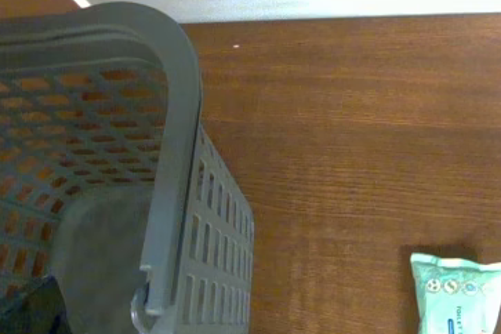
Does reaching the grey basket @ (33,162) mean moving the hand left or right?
Looks like left.

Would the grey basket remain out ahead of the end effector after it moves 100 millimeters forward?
Yes.

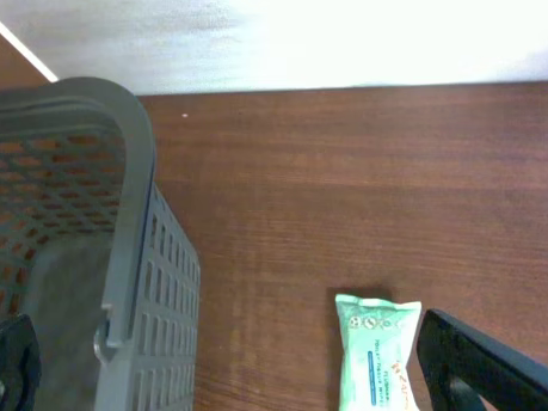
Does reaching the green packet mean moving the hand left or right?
Looks like right.

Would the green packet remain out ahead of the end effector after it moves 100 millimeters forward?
Yes.

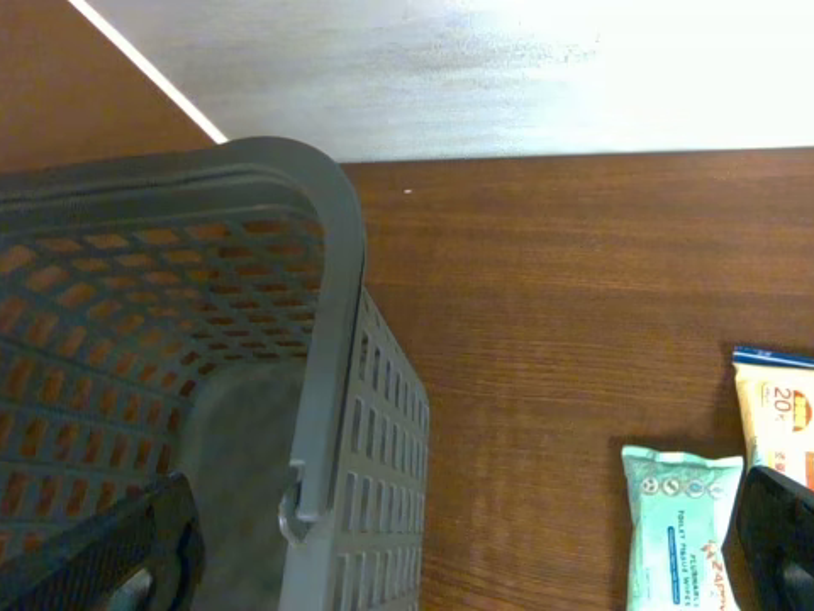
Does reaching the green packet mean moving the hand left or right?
Looks like right.

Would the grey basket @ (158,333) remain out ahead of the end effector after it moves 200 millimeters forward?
Yes.

